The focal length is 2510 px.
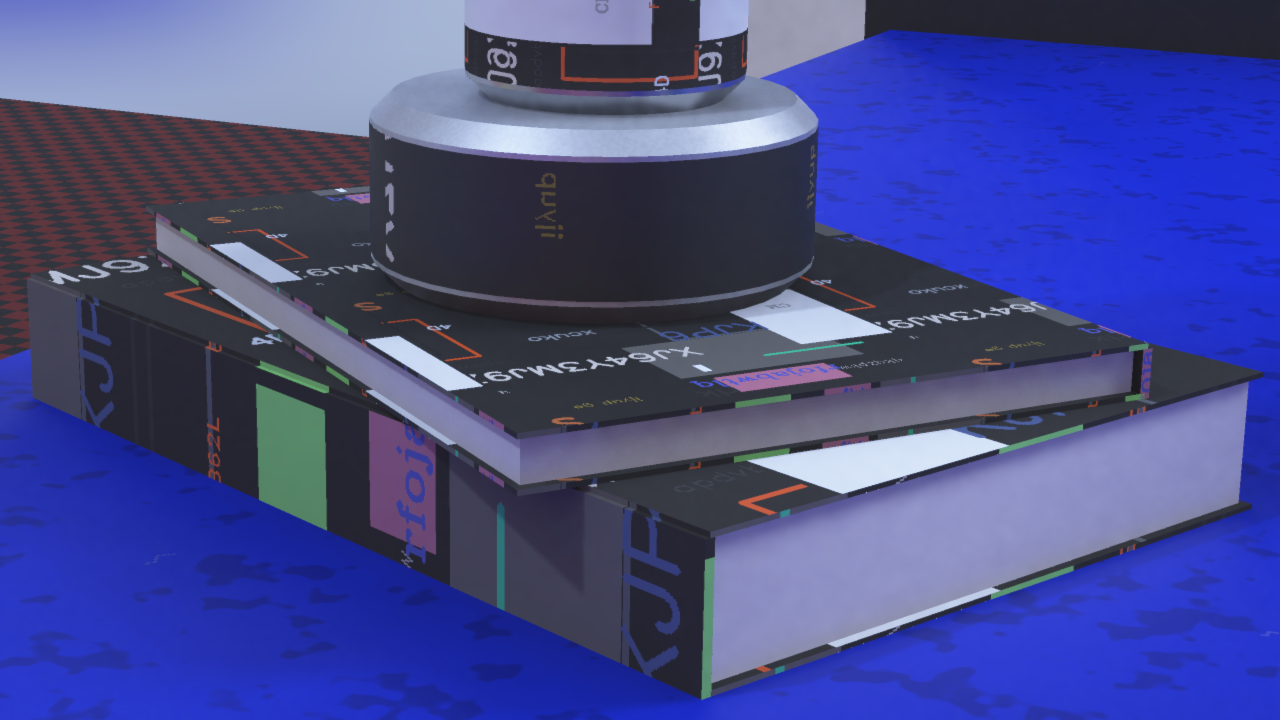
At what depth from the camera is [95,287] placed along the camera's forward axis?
0.509 meters

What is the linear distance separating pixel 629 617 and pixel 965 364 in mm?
78

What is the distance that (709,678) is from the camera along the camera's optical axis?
0.379 meters

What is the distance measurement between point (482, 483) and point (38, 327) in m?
0.148

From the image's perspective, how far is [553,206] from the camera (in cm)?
43.9

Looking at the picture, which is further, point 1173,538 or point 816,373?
point 1173,538

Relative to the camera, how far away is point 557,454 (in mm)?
391

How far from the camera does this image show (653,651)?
38.6cm

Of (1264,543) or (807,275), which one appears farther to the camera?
(807,275)

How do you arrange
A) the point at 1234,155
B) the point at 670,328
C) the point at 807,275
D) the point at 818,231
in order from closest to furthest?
the point at 670,328 < the point at 807,275 < the point at 818,231 < the point at 1234,155

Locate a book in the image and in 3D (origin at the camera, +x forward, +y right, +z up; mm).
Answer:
[649,381], at (413, 2, -4)

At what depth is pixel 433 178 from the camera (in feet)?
1.468

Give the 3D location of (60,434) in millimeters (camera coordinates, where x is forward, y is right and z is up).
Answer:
(502, -116, -15)

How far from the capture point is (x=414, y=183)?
45.2cm

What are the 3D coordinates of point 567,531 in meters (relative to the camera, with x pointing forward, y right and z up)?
(0.397, -0.011, -0.027)

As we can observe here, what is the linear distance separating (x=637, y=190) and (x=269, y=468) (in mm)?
87

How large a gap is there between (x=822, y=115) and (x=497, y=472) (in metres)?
0.495

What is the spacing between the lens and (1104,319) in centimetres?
60.5
